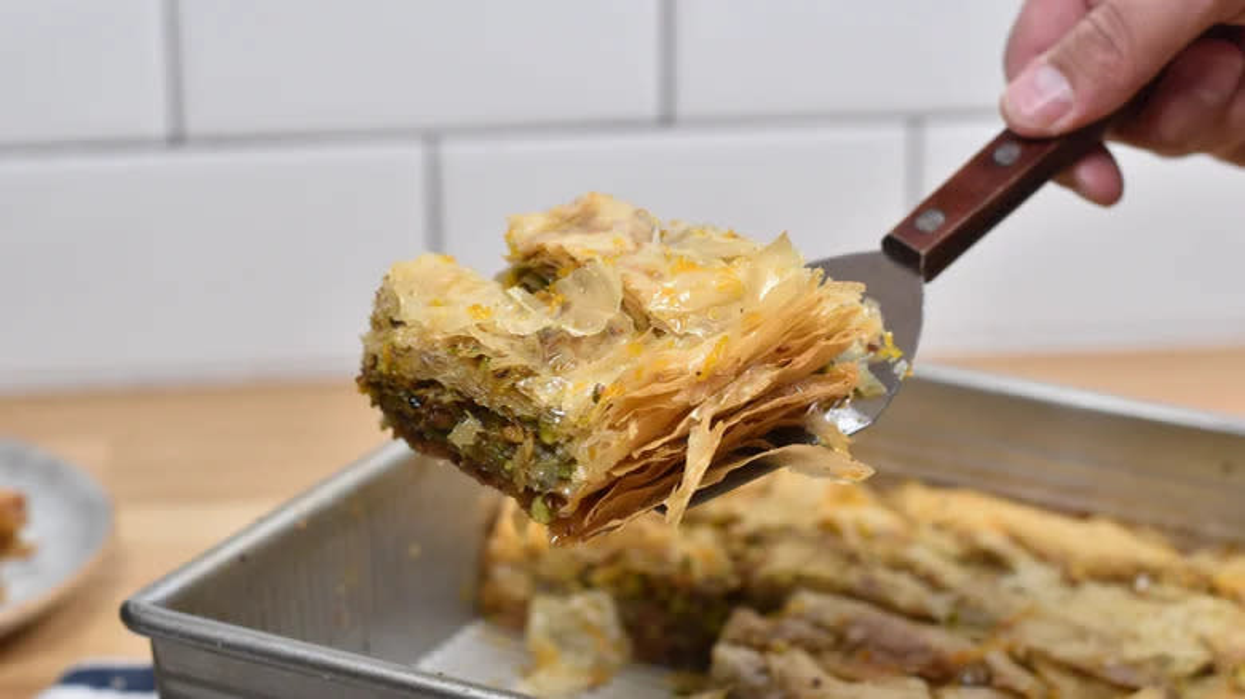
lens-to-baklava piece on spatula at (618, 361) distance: 322 millimeters
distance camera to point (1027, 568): 411 millimeters
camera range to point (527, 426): 323 millimeters
